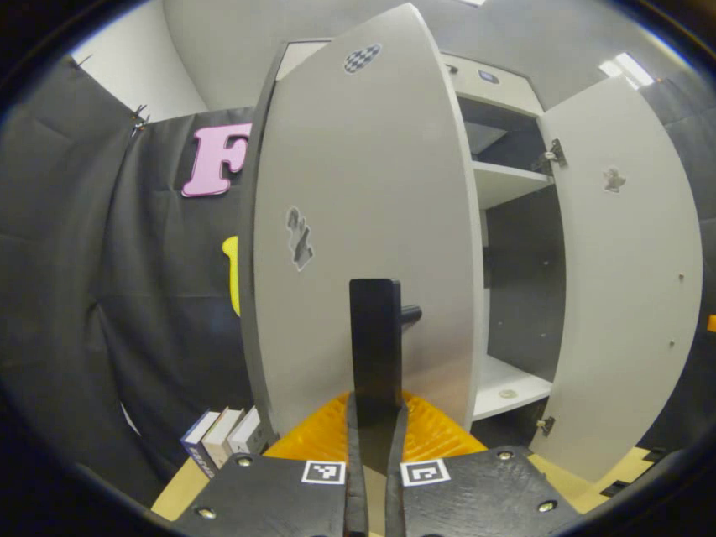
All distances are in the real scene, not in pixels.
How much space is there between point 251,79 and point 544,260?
2.417m

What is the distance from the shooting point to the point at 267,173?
29.8 cm

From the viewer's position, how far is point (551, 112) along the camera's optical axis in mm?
347

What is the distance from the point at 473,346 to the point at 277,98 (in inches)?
16.49

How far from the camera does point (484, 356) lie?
2.200 feet

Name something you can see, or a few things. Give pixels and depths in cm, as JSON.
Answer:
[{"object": "cabinet", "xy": [505, 182], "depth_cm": 44.6}]

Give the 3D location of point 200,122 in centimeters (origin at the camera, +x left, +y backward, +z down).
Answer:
(65.8, -80.8, -67.2)

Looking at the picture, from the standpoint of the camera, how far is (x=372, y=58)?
18.8 cm

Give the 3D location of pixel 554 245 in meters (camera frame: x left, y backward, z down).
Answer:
(-0.384, -0.424, -0.049)

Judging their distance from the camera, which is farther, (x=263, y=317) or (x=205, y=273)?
(x=205, y=273)

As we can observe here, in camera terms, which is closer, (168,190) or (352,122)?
(352,122)

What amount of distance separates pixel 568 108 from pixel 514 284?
0.468 metres

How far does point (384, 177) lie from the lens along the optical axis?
0.598ft

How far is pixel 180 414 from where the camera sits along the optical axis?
28.02 inches

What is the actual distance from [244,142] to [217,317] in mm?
725

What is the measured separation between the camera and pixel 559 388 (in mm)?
373

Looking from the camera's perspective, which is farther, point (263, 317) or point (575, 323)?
point (575, 323)

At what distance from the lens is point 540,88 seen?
0.363 metres
